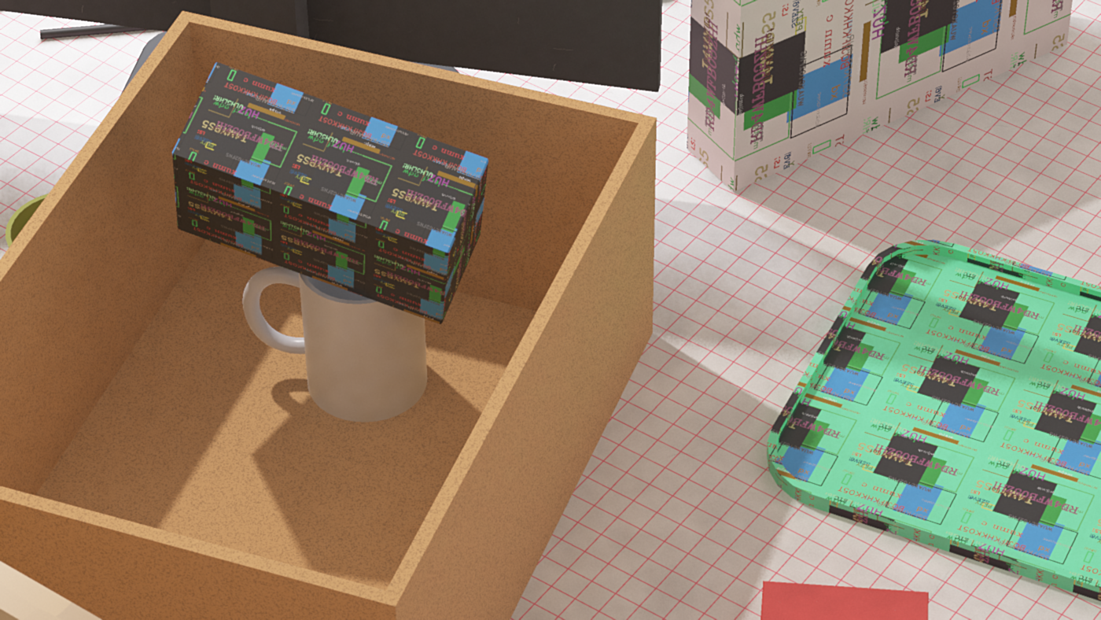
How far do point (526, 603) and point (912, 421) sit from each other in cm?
26.7

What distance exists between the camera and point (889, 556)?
5.976 feet

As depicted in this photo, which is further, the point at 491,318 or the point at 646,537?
the point at 491,318

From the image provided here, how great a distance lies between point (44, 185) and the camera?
2065 millimetres

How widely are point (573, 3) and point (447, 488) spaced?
451mm

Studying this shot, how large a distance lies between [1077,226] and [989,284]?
8.5cm

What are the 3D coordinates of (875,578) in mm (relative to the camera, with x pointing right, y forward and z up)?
(184, 1809, -152)

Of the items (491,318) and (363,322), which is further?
(491,318)

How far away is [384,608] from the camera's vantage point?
1573 millimetres

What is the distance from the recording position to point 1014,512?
184.2 centimetres

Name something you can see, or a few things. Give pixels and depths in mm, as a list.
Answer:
- box (329, 192): 1763 mm

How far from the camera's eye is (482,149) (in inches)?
74.67

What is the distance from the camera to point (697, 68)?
2031mm

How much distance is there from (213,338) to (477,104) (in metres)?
0.228

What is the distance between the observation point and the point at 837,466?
187.0 cm

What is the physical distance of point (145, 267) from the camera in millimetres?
1937

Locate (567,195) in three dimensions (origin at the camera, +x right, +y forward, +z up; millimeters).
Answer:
(10, 1897, 68)
